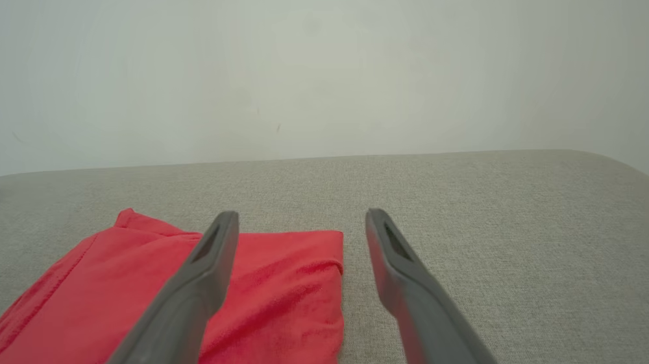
nearest pick (the point at (237, 28), the folded garment at (91, 317)) = The folded garment at (91, 317).
nearest pick (the point at (411, 342), the point at (429, 103)) = The point at (411, 342).
nearest pick (the point at (168, 228), the point at (411, 339)) = The point at (411, 339).
nearest pick (the point at (310, 204), the point at (314, 358)) = The point at (314, 358).
range the folded garment at (91, 317) to the point at (237, 28) = 0.489 m.
line length the point at (168, 228) to the point at (411, 342) = 0.238 m.
